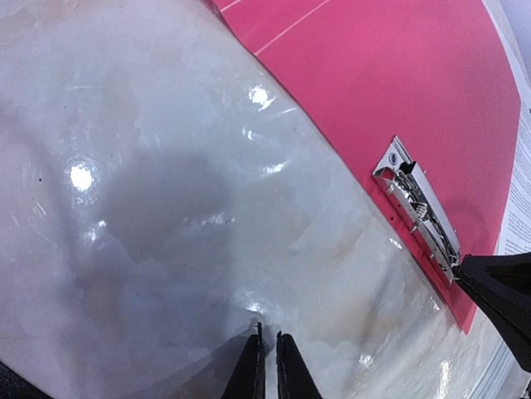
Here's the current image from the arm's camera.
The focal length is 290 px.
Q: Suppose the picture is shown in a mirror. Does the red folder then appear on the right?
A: no
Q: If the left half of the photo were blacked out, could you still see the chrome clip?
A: yes
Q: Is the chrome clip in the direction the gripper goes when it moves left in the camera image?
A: no
